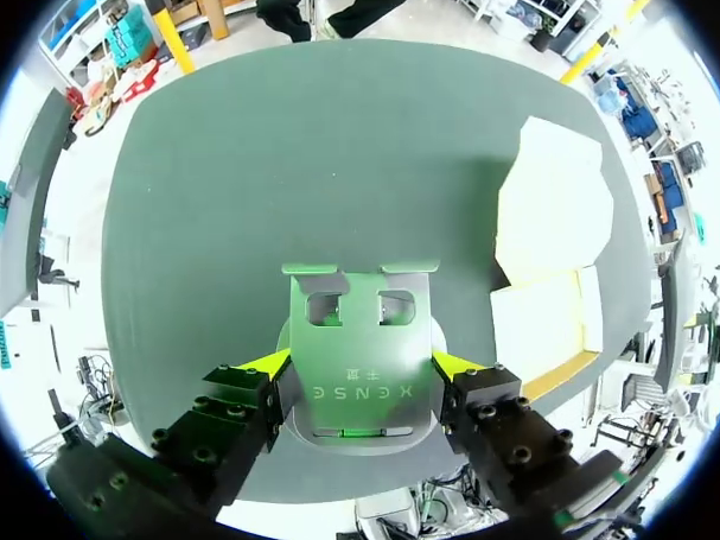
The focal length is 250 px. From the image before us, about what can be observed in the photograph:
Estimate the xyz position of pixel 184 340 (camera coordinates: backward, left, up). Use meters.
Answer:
(-0.230, 0.203, -0.083)

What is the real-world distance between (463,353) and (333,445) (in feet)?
0.686

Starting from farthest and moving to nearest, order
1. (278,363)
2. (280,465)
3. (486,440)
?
(280,465), (278,363), (486,440)

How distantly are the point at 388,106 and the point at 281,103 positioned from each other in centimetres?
14.6

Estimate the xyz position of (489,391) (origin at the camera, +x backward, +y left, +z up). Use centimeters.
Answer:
(-6.4, -4.0, -3.8)

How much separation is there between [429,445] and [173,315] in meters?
0.341

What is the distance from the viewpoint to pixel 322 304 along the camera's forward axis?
0.110 metres

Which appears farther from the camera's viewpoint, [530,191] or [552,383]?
[552,383]

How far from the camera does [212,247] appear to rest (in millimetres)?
245

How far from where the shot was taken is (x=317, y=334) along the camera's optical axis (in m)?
0.101

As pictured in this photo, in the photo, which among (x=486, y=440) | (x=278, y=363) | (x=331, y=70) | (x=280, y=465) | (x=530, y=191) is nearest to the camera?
(x=486, y=440)

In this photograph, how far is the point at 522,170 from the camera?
0.600 feet

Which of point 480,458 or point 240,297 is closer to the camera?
point 480,458

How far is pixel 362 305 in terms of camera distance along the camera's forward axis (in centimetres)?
10.3

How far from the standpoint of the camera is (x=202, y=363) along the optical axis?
0.752ft

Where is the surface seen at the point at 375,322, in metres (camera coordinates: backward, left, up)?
(-0.102, -0.006, -0.022)

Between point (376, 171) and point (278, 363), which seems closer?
point (278, 363)

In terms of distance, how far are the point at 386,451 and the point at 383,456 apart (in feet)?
0.648

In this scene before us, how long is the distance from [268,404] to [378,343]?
0.050 m

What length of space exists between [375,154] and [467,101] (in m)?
0.200

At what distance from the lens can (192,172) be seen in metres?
0.251

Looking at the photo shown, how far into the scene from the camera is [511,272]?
0.707 feet

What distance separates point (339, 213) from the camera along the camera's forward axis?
0.263 metres
